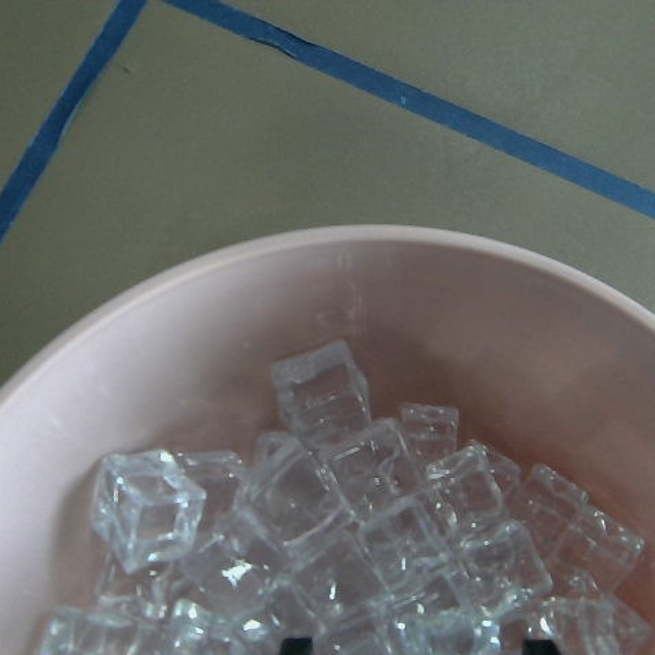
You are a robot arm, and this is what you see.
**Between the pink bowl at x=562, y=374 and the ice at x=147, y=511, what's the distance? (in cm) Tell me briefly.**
About 11.7cm apart.

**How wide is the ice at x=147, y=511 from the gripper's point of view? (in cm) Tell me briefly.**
roughly 2.9cm

